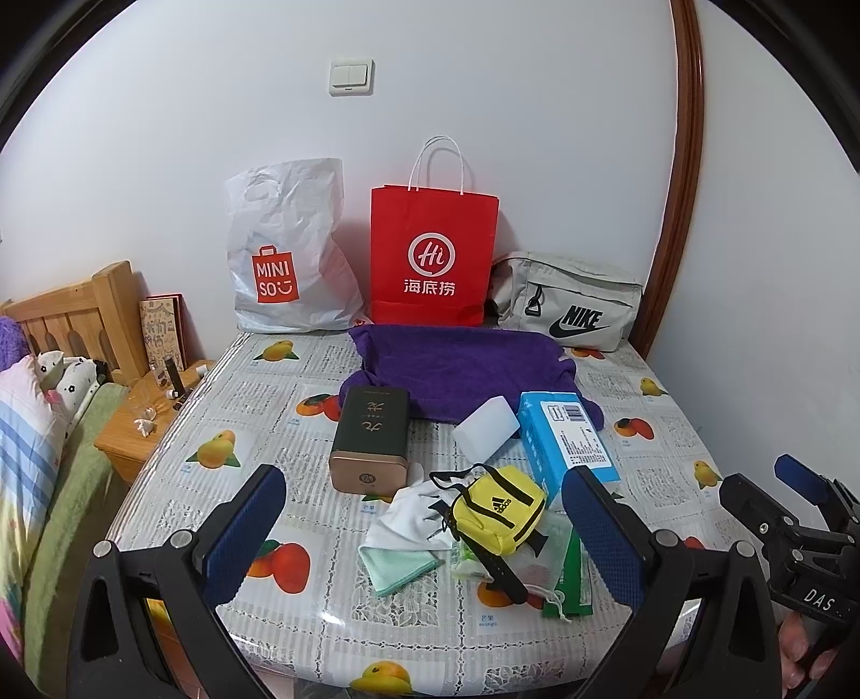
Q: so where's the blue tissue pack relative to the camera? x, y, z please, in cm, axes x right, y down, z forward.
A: (16.7, 8.0, 36.1)
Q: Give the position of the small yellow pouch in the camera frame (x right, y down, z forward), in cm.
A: (7.1, 13.2, 29.8)
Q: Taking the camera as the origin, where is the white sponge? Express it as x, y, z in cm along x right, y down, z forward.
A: (7.6, 6.4, 39.5)
